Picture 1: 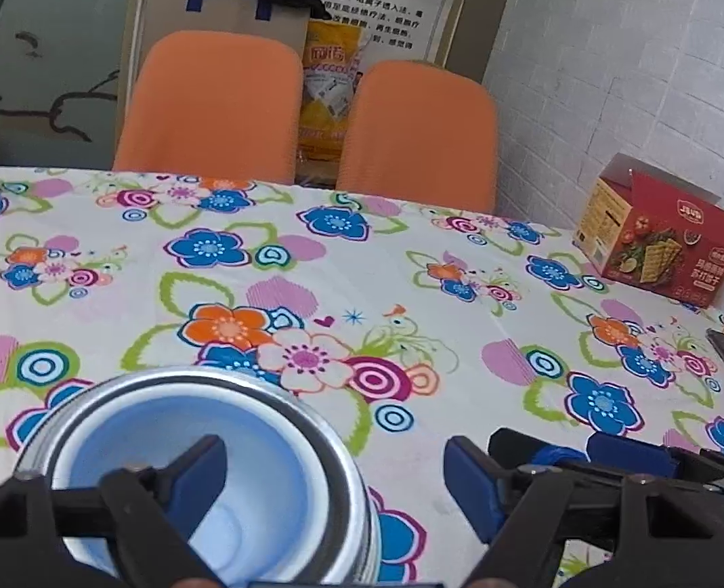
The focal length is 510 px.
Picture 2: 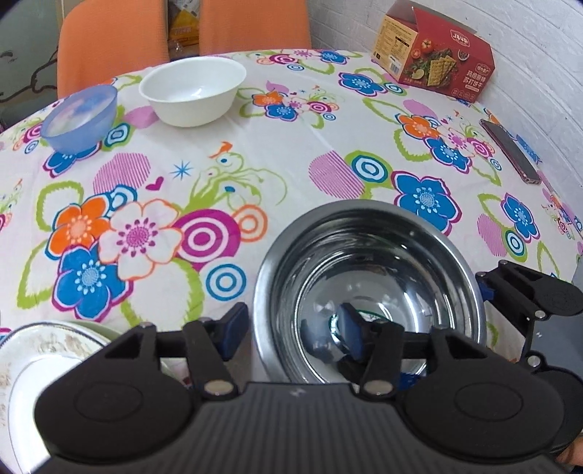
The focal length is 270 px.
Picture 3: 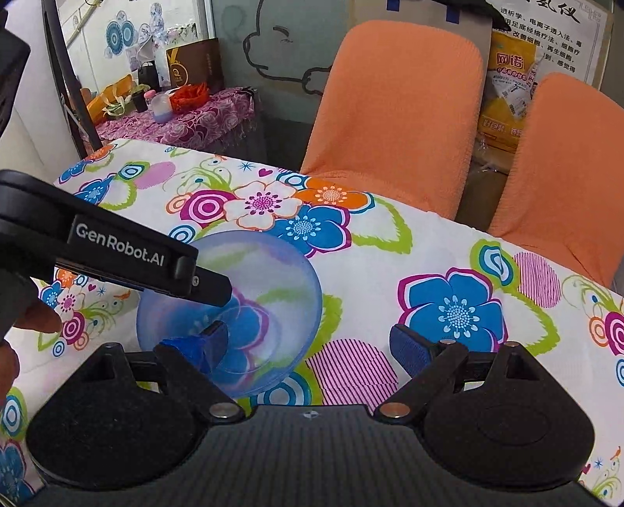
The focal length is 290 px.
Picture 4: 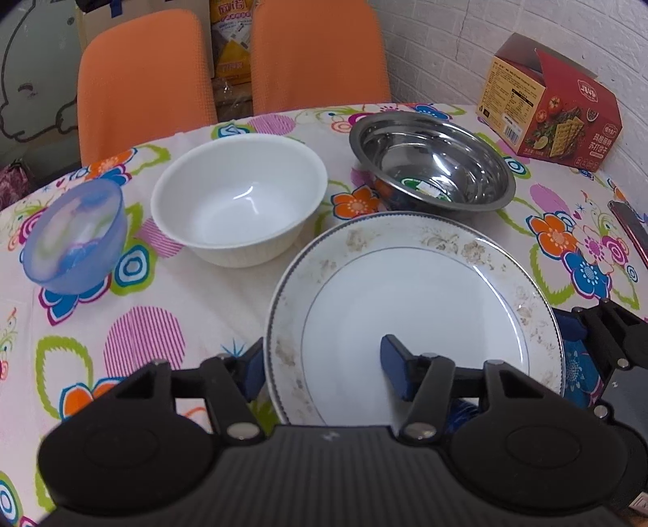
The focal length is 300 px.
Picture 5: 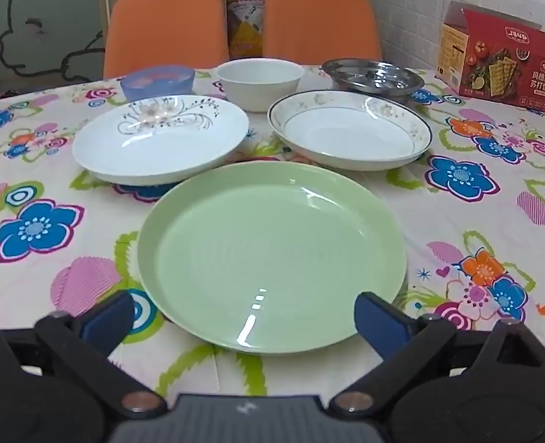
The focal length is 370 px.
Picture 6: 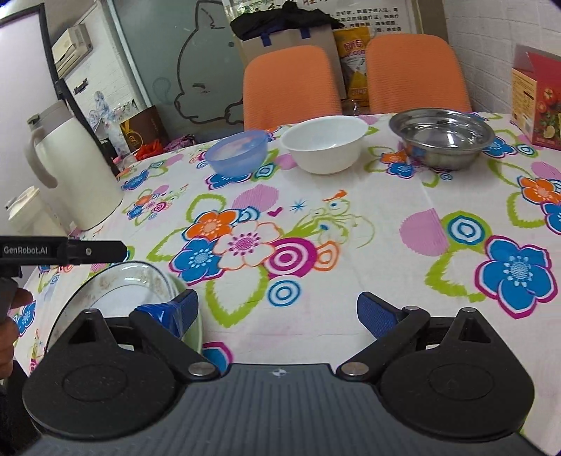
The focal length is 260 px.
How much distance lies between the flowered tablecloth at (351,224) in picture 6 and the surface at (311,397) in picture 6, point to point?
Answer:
roughly 21.2 centimeters
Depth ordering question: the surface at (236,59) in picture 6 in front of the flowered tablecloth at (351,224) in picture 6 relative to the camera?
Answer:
no
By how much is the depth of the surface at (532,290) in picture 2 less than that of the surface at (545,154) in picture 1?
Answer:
103.9 centimeters
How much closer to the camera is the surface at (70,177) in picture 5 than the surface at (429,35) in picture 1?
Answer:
107.9 centimeters
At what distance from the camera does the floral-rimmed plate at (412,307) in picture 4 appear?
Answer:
roughly 18.2 centimeters
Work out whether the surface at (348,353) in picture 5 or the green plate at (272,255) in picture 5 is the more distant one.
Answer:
the green plate at (272,255) in picture 5
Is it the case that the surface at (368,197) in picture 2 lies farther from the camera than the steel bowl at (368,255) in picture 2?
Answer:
yes
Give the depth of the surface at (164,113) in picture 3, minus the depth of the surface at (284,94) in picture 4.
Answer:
40.1 centimeters
